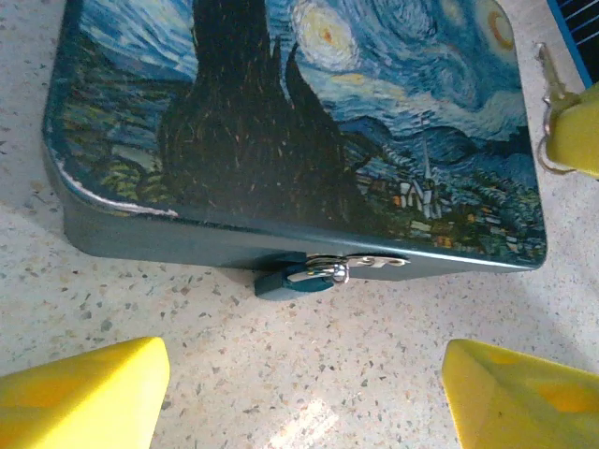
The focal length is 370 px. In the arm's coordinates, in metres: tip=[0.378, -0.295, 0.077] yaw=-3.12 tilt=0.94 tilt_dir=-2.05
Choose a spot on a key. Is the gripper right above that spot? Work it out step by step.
Key: at (552, 79)
Spot straight below the gripper: (218, 351)
Gap right in the image ≈ 0.050 m
Gap up in the image ≈ 0.074 m
Image right, in the arm's axes = (cos(yaw), sin(yaw)) = (cos(-3.12), sin(-3.12)) = (-1.000, -0.022)
Image up, in the arm's axes = (-sin(yaw), cos(yaw)) = (0.022, -1.000)
Move = gap right × image right + gap up × image up = 0.050 × (-1.000, -0.022) + 0.074 × (0.022, -1.000) = (-0.048, -0.075) m
New position = tip + move = (0.378, -0.295) + (-0.048, -0.075) = (0.330, -0.370) m
Length of the move = √((-0.048)² + (-0.075)²) = 0.089 m
Lined up (within 0.02 m)? 0.089 ≥ 0.02, so no
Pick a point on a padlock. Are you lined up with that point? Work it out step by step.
Padlock: at (279, 280)
Spot straight below the gripper: (218, 351)
Gap right in the image ≈ 0.014 m
Gap up in the image ≈ 0.027 m
Image right, in the arm's axes = (cos(yaw), sin(yaw)) = (cos(-3.12), sin(-3.12)) = (-1.000, -0.022)
Image up, in the arm's axes = (-sin(yaw), cos(yaw)) = (0.022, -1.000)
Move = gap right × image right + gap up × image up = 0.014 × (-1.000, -0.022) + 0.027 × (0.022, -1.000) = (-0.013, -0.027) m
New position = tip + move = (0.378, -0.295) + (-0.013, -0.027) = (0.365, -0.322) m
Length of the move = √((-0.013)² + (-0.027)²) = 0.030 m
Lined up (within 0.02 m)? 0.030 ≥ 0.02, so no
